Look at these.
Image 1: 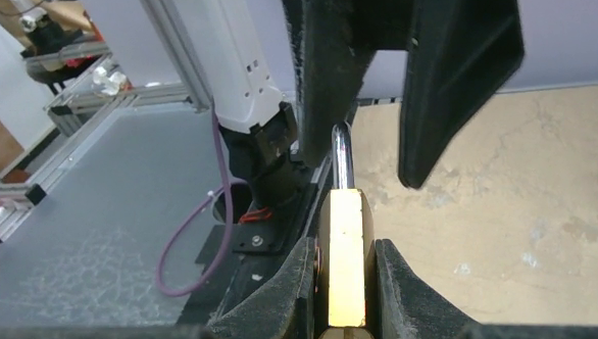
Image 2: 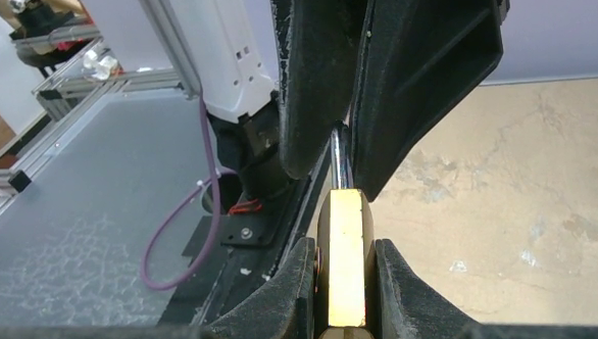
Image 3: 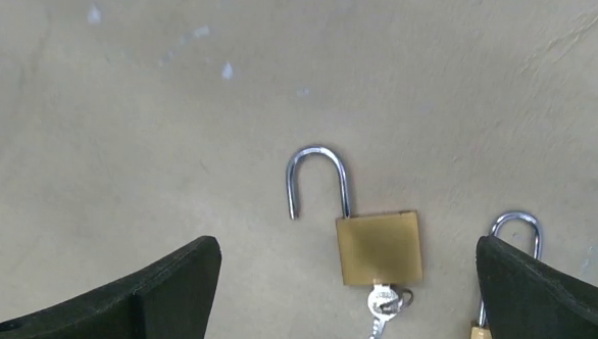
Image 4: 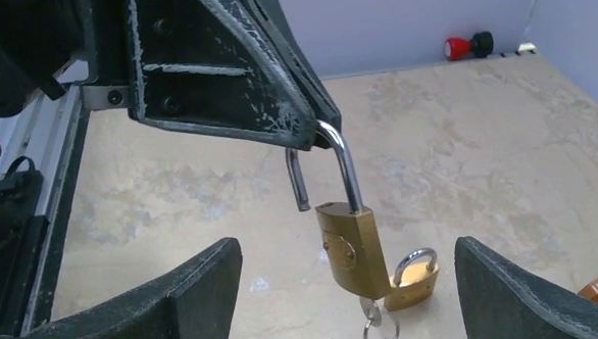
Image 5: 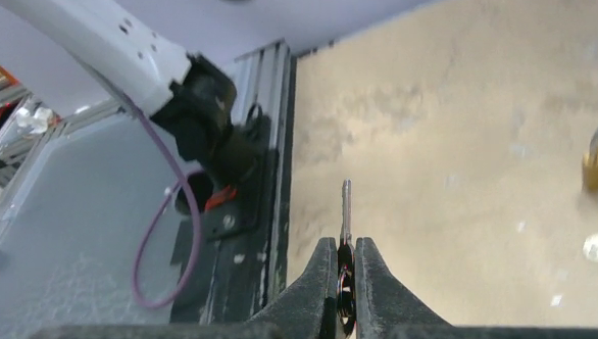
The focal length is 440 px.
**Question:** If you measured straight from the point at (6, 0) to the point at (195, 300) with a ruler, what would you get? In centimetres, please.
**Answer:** 31.3 cm

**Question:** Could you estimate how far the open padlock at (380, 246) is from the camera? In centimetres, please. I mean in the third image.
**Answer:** 19.6 cm

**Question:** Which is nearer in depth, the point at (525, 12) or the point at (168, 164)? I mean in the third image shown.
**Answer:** the point at (525, 12)

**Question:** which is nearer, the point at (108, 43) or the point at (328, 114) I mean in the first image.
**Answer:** the point at (328, 114)

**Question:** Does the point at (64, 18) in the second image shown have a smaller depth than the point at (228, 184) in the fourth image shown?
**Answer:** nope

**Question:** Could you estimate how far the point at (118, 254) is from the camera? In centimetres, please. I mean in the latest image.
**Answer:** 59.2 cm

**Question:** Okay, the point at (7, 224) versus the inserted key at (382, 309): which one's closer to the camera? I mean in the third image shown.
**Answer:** the inserted key at (382, 309)

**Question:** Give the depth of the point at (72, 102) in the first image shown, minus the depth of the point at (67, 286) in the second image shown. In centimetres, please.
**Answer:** 71.2 cm

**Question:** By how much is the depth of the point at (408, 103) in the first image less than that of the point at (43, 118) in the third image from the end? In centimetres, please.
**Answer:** 7.4 cm

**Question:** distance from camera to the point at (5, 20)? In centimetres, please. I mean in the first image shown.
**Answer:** 162.8 cm

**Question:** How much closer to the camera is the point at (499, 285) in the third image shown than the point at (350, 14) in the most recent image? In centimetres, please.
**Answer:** 61.5 cm

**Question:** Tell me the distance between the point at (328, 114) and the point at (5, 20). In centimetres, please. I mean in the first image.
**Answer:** 178.6 cm

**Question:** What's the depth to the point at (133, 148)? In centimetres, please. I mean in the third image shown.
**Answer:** 23.1 cm

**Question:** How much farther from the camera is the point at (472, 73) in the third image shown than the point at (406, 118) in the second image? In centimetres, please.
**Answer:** 2.9 cm

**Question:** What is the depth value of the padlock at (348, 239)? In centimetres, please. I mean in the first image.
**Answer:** 11.2 cm

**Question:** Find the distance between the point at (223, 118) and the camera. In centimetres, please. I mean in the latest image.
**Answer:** 49.9 cm

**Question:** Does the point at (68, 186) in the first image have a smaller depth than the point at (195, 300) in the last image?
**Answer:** nope

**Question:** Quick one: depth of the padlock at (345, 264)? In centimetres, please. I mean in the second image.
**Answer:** 10.8 cm

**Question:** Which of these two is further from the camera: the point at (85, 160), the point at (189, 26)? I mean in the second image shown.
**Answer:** the point at (85, 160)

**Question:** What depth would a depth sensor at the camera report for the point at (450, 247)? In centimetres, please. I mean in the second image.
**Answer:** 45.6 cm

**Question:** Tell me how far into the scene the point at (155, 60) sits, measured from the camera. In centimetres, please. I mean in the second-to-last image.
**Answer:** 18.6 cm

